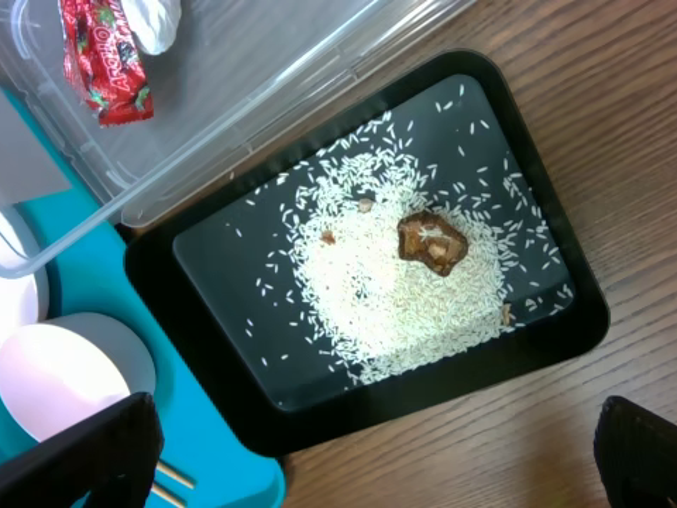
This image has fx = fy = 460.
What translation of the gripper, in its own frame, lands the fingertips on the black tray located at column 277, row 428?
Left 7.9 cm, down 20.4 cm, forward 19.7 cm
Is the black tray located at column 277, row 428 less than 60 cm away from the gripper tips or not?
Yep
